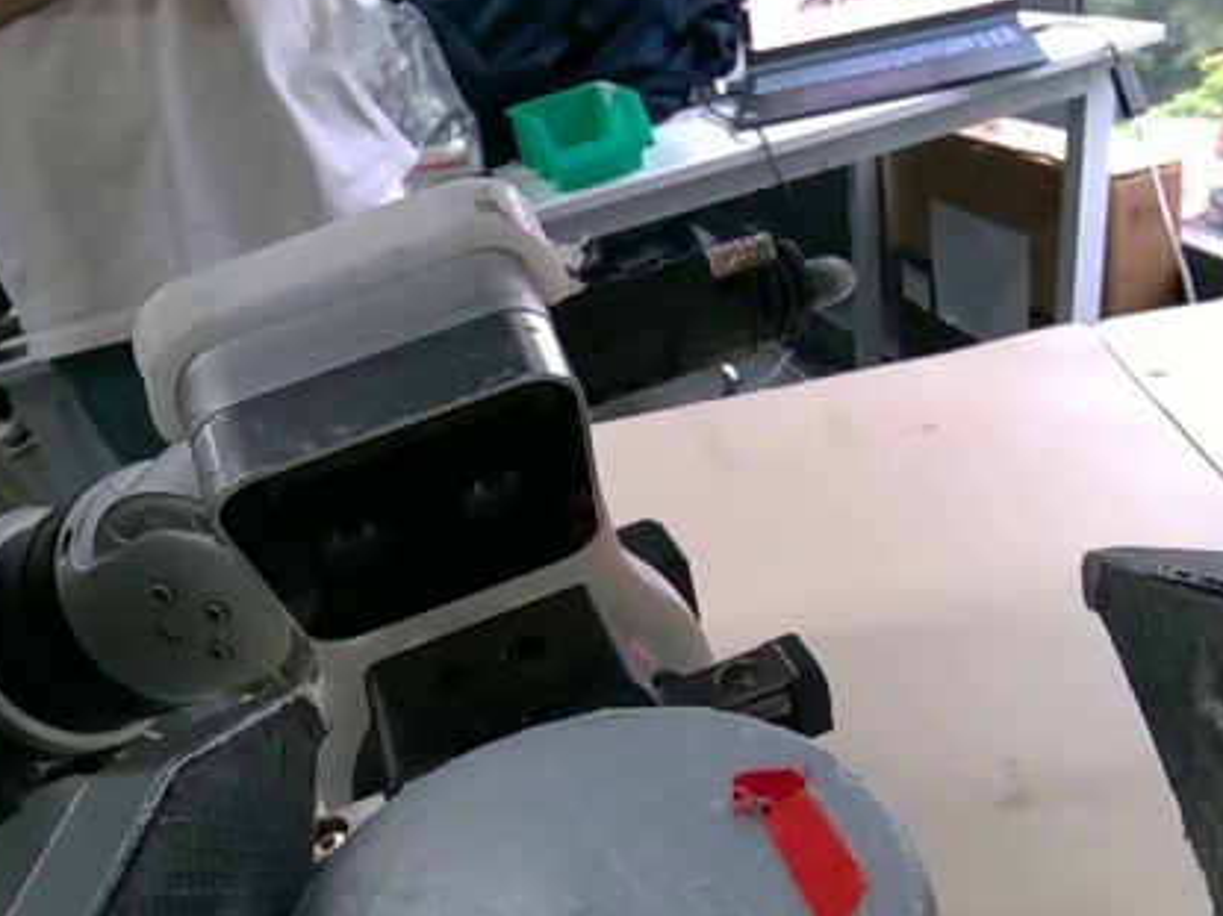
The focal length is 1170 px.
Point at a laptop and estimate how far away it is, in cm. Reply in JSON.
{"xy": [873, 1], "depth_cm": 128.3}
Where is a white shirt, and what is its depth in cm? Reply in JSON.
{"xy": [166, 119], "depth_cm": 92.0}
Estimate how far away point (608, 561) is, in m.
0.155
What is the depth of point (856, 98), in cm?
117.4
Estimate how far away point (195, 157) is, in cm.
93.0
